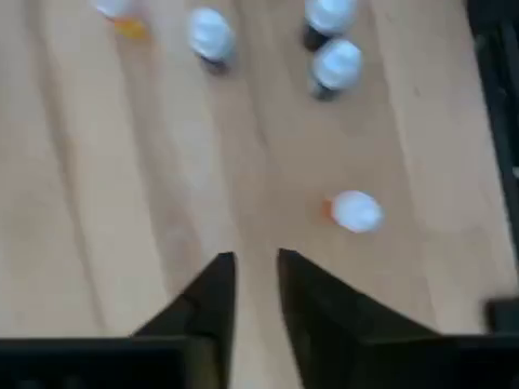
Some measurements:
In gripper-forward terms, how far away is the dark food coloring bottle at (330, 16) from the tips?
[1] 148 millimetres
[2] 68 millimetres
2
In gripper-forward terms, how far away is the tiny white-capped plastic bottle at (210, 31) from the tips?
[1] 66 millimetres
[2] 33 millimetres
1
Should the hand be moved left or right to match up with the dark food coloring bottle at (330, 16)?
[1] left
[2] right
2
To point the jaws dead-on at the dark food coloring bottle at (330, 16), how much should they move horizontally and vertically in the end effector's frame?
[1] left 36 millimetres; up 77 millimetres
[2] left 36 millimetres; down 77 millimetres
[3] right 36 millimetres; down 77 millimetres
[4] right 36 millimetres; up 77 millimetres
4
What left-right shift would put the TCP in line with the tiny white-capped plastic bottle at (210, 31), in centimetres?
Left 1.5 centimetres
